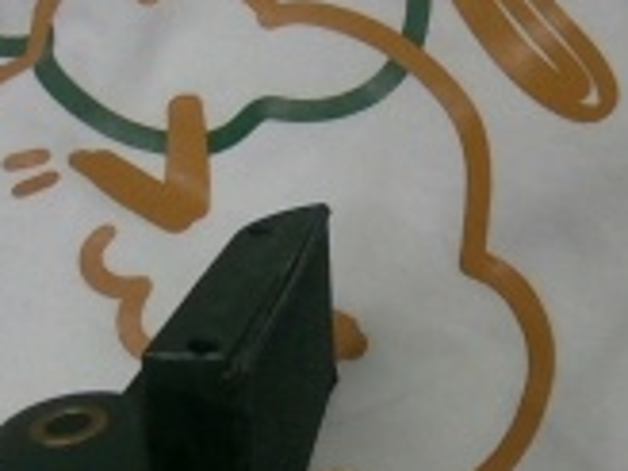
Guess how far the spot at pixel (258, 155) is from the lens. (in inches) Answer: 4.6
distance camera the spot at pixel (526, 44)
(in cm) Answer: 11.9
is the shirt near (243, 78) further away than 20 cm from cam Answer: no
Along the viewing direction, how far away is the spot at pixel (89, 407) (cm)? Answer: 7.0
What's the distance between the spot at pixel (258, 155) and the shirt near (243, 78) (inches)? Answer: 0.6
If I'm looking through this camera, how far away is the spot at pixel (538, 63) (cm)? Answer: 11.6
